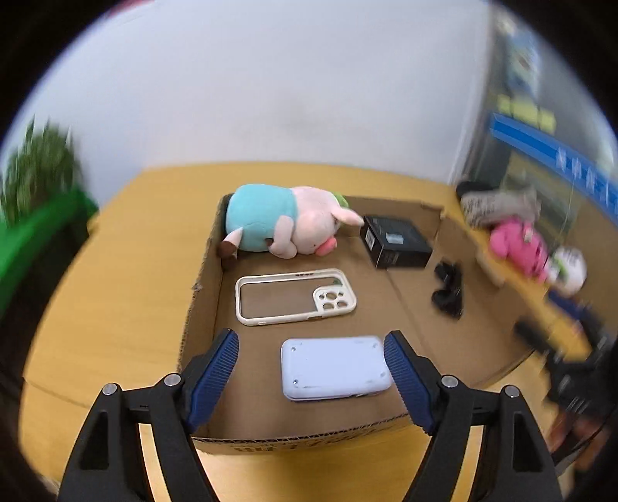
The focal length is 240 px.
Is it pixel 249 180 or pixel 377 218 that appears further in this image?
pixel 249 180

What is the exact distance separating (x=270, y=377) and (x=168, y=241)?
298 millimetres

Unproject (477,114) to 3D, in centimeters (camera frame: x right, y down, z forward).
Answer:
(75.5, -69.2, 69.5)

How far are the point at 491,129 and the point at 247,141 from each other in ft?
3.462

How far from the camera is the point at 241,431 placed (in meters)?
0.172

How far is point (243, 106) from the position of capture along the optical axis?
2.021ft

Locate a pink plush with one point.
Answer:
[517, 243]

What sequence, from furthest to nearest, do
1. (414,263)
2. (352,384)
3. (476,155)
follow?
(476,155), (414,263), (352,384)

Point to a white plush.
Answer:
[567,266]

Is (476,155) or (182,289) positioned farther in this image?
(476,155)

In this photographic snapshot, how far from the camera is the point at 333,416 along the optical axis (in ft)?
0.643

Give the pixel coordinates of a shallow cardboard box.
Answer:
[201,278]

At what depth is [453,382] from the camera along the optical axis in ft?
0.222

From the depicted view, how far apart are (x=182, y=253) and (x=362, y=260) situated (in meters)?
0.296

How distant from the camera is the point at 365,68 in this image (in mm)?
578

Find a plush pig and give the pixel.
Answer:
(282, 223)

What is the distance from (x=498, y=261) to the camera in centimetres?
48.5

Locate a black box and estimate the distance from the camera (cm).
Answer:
(397, 241), 36.2 cm

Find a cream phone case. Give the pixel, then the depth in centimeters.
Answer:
(247,297), 29.2 centimeters

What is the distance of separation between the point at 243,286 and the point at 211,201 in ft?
0.940

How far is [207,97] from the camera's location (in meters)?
0.564

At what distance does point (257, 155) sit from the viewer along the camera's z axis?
0.743 metres

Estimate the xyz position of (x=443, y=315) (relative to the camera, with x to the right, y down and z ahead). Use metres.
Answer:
(0.202, 0.072, 0.314)
